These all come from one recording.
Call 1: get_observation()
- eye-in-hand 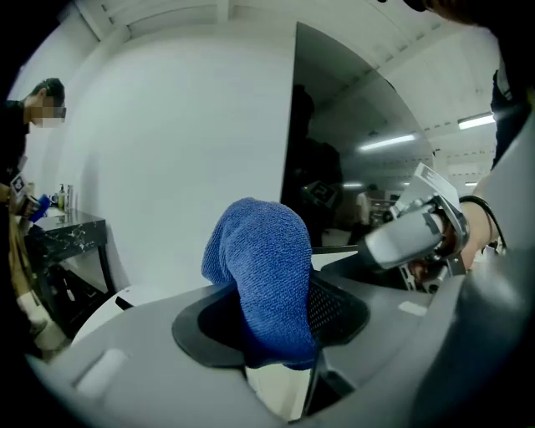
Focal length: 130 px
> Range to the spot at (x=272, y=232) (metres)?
0.085 m.
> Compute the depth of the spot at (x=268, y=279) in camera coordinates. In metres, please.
0.070 m.
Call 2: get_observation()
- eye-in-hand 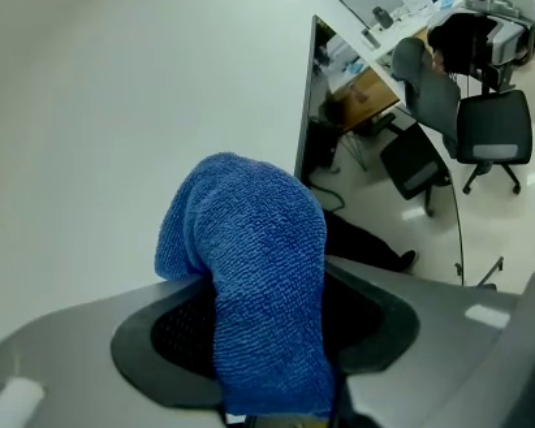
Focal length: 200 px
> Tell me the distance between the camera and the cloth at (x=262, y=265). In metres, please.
0.075 m.
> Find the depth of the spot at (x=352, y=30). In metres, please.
1.161 m.
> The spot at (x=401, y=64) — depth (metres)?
0.646 m.
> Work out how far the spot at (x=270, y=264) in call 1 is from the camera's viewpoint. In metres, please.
0.074 m.
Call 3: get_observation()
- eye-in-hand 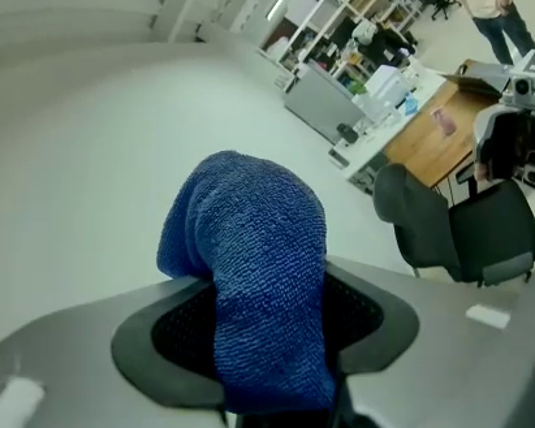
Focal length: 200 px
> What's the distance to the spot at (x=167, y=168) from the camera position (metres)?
0.634 m.
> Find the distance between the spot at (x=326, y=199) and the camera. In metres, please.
1.211 m.
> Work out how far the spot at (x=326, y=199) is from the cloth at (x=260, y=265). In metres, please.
1.198 m.
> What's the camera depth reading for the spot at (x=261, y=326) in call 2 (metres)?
0.068 m.
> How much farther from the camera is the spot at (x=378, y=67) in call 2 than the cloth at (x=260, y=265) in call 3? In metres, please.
1.211 m.
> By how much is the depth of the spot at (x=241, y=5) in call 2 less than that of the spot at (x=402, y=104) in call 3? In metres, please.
0.641 m.
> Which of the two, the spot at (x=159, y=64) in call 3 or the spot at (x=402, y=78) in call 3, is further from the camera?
The spot at (x=402, y=78) in call 3.
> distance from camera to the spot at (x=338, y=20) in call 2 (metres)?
1.083 m.
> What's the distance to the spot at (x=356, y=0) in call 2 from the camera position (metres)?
1.124 m.
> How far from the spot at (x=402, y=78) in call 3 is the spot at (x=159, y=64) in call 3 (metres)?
1.826 m.
